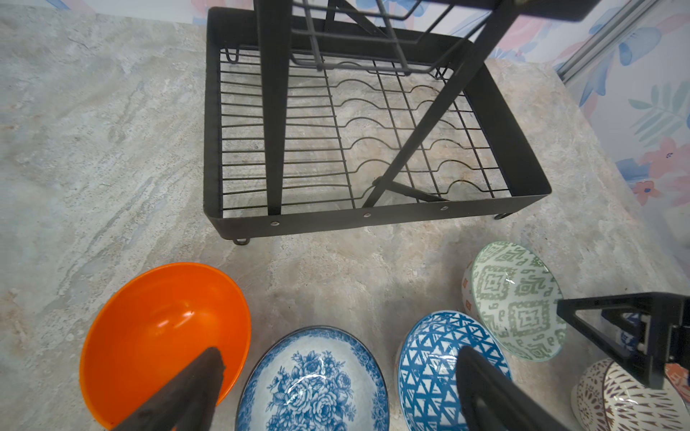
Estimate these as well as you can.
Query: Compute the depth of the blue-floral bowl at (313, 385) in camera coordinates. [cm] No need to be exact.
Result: 23 cm.
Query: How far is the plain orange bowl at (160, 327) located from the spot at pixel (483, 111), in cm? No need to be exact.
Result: 50 cm.
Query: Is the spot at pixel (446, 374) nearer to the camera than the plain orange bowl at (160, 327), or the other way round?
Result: The plain orange bowl at (160, 327).
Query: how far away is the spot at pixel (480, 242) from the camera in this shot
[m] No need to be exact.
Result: 0.35 m.
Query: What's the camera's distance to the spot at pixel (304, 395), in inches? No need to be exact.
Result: 9 in.
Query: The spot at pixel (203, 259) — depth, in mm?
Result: 262 mm.
